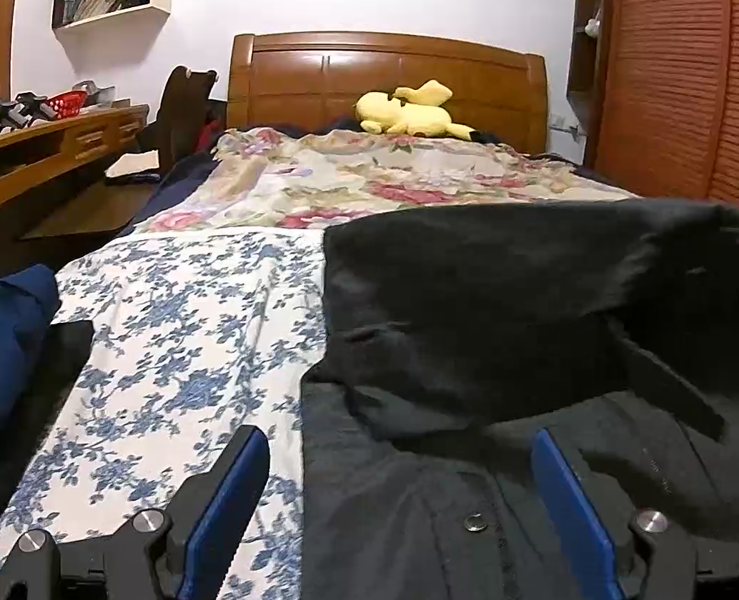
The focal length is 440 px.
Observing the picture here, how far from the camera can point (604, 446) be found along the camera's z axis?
10.95 inches

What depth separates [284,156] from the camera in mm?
1380

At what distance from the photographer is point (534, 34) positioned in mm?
1707

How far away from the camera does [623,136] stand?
1.394 metres

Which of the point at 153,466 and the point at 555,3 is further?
the point at 555,3

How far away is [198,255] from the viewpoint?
0.623 m

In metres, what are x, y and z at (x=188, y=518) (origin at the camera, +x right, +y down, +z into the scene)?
(-0.037, 0.042, 0.075)

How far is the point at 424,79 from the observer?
1.711 meters

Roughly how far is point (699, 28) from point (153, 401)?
159.5 cm

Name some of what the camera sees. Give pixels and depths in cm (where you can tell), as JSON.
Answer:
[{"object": "black jacket", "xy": [482, 593], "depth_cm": 17.7}, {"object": "wooden headboard", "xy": [382, 72], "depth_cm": 168.6}, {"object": "floral quilt", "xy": [382, 178]}, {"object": "yellow plush toy", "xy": [411, 111], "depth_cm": 159.9}]

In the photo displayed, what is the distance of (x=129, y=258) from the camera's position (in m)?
0.596

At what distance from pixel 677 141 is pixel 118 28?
2.279 meters

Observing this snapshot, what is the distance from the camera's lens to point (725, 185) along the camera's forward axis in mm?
907

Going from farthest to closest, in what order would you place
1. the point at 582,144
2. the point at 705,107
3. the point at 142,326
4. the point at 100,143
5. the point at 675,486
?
the point at 582,144 > the point at 100,143 > the point at 705,107 > the point at 142,326 > the point at 675,486

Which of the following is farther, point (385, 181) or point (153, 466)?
point (385, 181)

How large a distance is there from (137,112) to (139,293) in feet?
5.007

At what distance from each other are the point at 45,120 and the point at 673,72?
209.1cm

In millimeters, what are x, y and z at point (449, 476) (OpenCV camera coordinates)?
(50, 111, 261)
